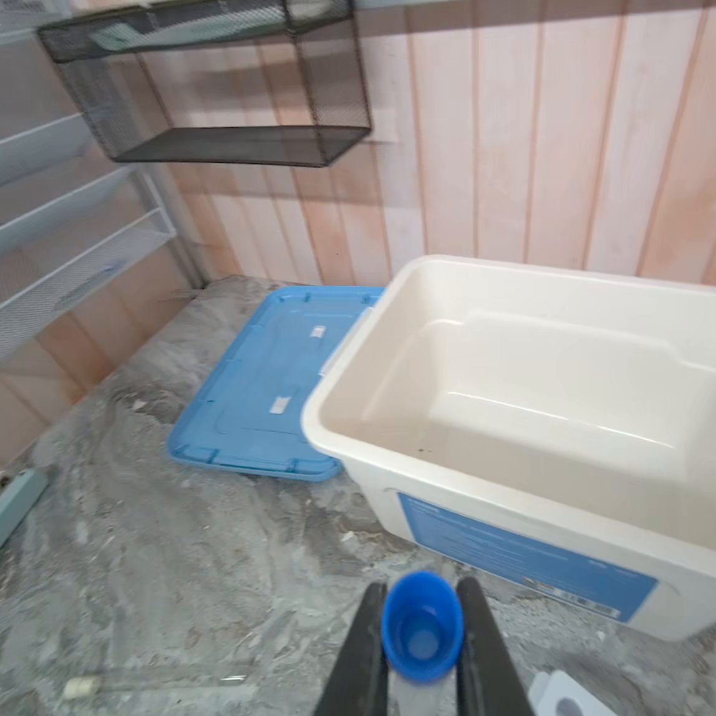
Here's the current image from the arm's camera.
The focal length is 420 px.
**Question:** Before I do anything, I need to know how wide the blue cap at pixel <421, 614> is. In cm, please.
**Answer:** 1.5 centimeters

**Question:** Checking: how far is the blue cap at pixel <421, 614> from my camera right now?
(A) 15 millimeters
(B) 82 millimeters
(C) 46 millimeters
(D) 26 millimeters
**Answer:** B

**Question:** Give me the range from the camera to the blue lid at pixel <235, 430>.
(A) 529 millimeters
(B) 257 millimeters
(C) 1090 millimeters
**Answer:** A

